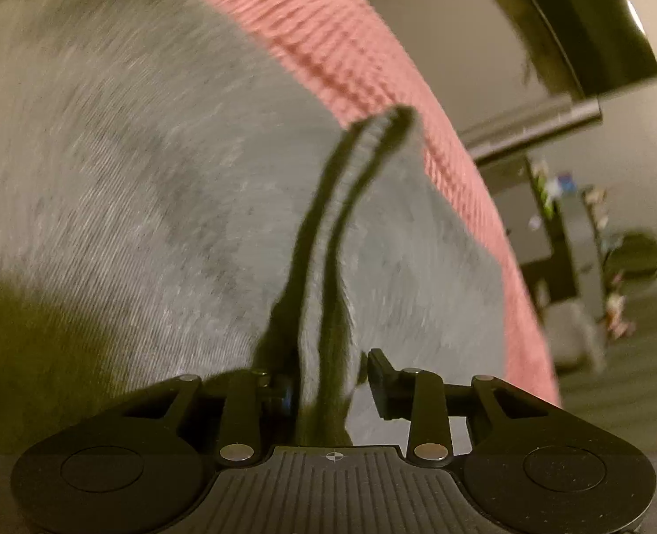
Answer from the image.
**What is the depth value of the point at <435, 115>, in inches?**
15.1 in

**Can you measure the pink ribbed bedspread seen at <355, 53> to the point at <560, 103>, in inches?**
62.5 in

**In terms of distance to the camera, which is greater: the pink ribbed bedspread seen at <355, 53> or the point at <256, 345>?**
the pink ribbed bedspread seen at <355, 53>

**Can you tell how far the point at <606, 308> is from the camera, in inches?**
53.8 in

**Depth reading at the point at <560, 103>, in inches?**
47.5 in

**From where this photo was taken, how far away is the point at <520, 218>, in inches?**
53.4 in

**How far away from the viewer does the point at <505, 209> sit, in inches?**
53.7 in

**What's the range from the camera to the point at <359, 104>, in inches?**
9.7 in

